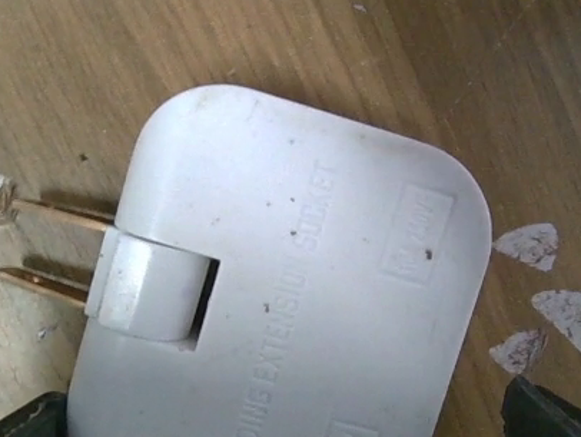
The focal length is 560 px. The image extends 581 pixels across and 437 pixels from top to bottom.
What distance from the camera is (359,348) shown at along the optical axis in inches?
3.36

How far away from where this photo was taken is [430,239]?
8.5 cm

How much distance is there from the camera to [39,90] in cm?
9.3

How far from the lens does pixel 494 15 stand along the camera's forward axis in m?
0.099

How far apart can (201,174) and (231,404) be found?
0.035 m

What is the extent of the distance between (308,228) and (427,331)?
0.024 meters

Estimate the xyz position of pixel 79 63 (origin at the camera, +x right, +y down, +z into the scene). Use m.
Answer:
(-0.035, -0.026, 0.093)

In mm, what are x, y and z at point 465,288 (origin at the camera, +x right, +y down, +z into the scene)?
(27, 11, 85)

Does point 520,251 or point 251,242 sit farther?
point 520,251

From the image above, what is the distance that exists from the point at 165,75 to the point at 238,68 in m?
0.012

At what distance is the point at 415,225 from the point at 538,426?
0.034 m

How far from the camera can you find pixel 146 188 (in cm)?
8.1

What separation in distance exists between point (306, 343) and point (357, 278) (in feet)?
0.041

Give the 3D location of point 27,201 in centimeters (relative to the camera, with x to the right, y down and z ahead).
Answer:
(-4.4, -0.3, 9.3)

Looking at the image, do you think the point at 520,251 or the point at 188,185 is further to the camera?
the point at 520,251

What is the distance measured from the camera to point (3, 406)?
97 mm

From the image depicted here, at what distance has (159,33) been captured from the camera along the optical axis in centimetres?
9.4

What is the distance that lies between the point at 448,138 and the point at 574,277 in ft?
0.118

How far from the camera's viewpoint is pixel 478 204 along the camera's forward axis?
0.278ft

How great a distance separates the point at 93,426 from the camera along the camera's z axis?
0.083 m
